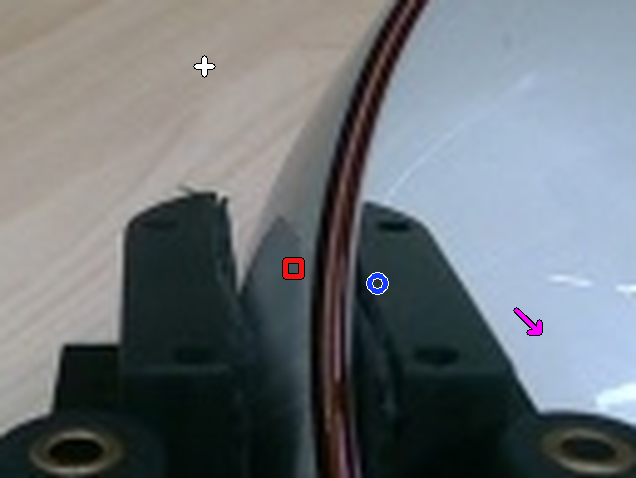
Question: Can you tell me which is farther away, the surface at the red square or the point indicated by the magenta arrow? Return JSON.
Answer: {"result": "point indicated by the magenta arrow"}

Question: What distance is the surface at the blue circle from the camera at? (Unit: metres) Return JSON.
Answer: {"result_m": 0.098}

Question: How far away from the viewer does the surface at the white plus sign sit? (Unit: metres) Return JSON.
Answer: {"result_m": 0.355}

